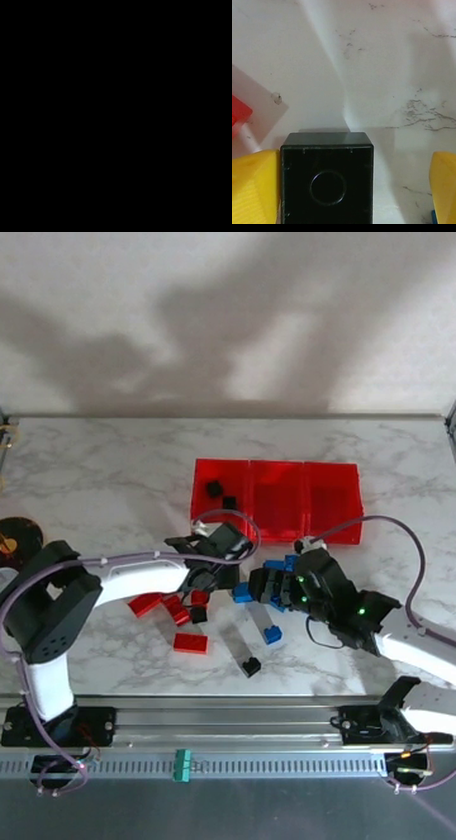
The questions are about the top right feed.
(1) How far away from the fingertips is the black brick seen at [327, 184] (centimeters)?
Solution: About 1.4 cm from the black brick seen at [327, 184].
